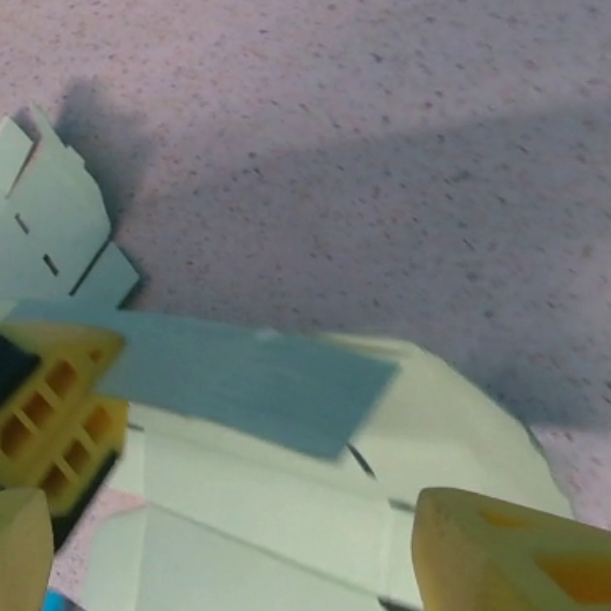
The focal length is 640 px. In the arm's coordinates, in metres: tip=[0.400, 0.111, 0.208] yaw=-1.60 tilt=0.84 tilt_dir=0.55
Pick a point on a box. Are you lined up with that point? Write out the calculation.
Box: pixel (268, 553)
Spot straight below the gripper: (482, 454)
Error right in the image ~ -0.100 m
Error up in the image ~ -0.047 m
Image right, in the arm's axes = (cos(yaw), sin(yaw)) = (cos(-1.60), sin(-1.60)) = (-0.029, -1.000)
Image up, in the arm's axes = (-sin(yaw), cos(yaw)) = (1.000, -0.029)
Move = error right * image right + error up * image up = -0.100 * (-0.029, -1.000) + (-0.047) * (1.000, -0.029) = (-0.044, 0.101) m
Goal = tip + move = (0.400, 0.111) + (-0.044, 0.101) = (0.356, 0.212) m
Distance to move = sqrt((-0.044)**2 + 0.101**2) = 0.110 m
Lined up (within 0.02 m)? 0.110 >= 0.02, so no
